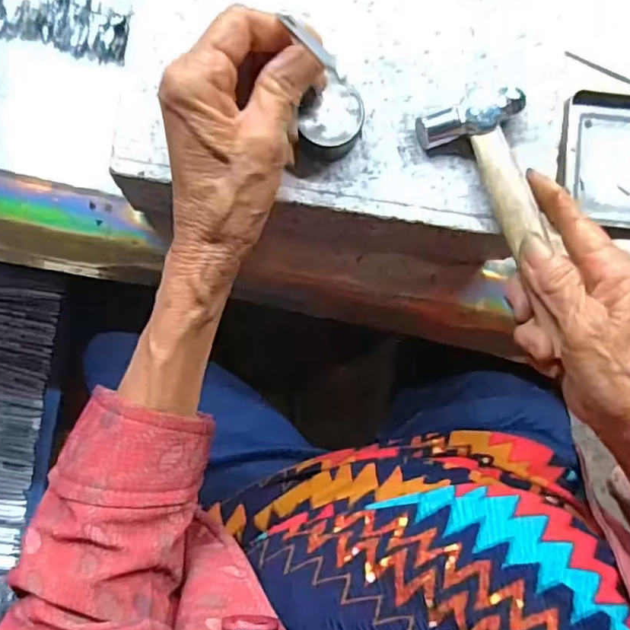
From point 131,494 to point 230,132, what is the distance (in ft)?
0.566

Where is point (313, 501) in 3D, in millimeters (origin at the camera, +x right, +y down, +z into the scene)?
(0, 122, 363)

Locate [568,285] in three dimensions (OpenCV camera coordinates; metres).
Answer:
(0.129, -0.014, 0.286)

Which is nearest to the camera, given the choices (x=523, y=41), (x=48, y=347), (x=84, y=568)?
(x=84, y=568)

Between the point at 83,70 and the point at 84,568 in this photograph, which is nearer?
the point at 84,568

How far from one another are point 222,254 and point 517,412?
0.281 metres

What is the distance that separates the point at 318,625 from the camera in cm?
24.7

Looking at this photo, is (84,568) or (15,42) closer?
(84,568)

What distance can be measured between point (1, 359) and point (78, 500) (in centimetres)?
37.3

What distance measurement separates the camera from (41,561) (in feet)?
0.887

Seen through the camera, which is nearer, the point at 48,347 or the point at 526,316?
the point at 526,316

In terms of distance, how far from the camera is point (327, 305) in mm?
445

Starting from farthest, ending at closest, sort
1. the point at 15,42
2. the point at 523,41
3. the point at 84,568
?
the point at 15,42 > the point at 523,41 > the point at 84,568

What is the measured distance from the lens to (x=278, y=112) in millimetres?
264

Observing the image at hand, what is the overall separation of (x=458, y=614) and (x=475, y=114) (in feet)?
0.829

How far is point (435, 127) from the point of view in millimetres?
313

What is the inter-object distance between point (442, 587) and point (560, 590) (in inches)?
2.07

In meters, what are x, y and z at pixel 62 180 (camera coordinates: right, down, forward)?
(-0.164, -0.086, 0.387)

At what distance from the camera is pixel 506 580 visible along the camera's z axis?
253mm

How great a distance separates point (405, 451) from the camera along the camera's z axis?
40.1cm

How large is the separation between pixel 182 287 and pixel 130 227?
151mm

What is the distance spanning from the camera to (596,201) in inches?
16.59

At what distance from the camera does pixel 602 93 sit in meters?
0.426
